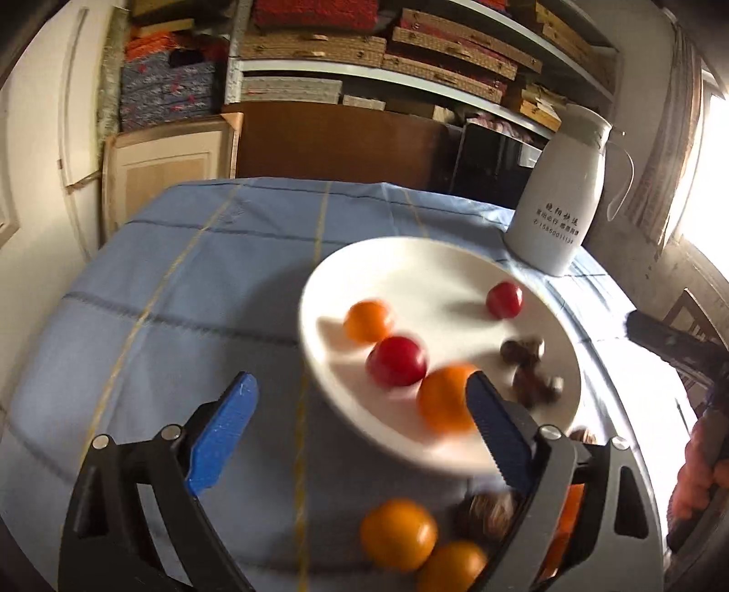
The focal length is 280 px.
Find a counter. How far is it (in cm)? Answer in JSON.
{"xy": [182, 319], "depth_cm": 20.7}
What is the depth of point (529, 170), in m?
0.979
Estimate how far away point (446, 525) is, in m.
0.123
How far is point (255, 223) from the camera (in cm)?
34.9
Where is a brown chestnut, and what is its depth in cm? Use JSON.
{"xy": [488, 517], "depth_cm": 11.0}
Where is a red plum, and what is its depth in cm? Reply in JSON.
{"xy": [397, 361], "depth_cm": 16.7}
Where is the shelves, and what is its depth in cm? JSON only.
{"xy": [364, 73], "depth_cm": 79.1}
